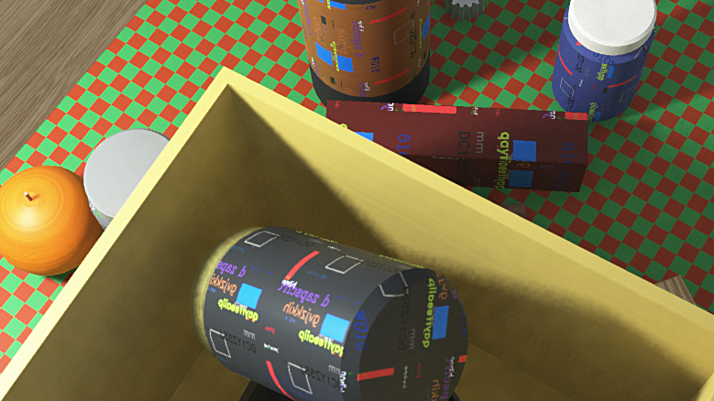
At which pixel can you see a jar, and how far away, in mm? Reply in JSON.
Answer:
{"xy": [603, 48], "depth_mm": 747}

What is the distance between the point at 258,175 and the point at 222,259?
4.71 inches

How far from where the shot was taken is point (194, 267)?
69.5cm

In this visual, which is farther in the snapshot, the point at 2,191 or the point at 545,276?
the point at 2,191

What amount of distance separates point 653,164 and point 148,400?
1.257 ft

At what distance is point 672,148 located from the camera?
82.6 centimetres

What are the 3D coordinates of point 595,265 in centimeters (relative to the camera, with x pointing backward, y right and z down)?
(-56.0, 11.4, 3.1)

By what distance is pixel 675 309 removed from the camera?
549 millimetres

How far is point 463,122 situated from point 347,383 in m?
0.307

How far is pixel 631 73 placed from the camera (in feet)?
2.555

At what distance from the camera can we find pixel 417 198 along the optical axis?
60.4cm

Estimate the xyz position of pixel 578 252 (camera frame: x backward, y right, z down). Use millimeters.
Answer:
(-563, 107, 25)

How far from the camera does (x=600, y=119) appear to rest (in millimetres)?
829

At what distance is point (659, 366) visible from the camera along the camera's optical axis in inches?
24.40

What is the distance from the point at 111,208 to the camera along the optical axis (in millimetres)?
672

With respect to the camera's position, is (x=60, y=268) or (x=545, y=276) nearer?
(x=545, y=276)

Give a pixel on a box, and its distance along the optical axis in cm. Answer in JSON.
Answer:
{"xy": [477, 142], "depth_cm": 78.4}

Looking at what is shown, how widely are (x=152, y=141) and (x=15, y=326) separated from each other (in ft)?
0.656
